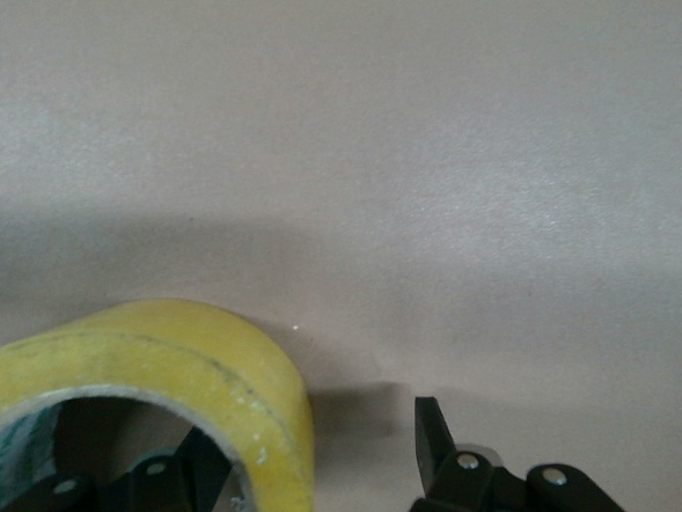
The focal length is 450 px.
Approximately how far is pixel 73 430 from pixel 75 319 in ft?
0.131

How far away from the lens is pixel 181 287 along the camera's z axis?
0.521 ft

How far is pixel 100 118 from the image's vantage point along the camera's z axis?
15.4cm

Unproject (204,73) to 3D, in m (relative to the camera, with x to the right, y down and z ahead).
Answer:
(-0.047, -0.063, 0.155)

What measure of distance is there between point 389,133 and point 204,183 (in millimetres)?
68

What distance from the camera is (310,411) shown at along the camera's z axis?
0.164 m

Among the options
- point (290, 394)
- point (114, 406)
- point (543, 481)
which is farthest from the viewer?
point (114, 406)

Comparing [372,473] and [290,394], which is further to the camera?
[372,473]

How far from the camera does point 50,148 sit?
0.154m

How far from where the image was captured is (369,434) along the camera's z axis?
0.545ft

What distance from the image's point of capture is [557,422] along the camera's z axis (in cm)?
16.9

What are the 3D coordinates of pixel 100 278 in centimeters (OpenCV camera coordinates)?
(-8.4, 0.8, 15.7)

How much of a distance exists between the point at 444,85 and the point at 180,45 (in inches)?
3.66

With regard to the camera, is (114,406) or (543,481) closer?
(543,481)

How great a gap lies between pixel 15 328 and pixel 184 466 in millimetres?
85

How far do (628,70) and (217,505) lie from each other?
22.1 centimetres

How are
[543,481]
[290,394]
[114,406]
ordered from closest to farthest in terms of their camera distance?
[543,481], [290,394], [114,406]

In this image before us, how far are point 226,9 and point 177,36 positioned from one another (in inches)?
0.75

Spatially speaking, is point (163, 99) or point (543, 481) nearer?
point (543, 481)

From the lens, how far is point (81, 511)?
0.337 feet

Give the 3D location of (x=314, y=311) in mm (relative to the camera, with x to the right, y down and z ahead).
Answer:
(-9, 20, 162)

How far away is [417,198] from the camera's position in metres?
0.162

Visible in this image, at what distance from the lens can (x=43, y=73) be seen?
5.98 inches
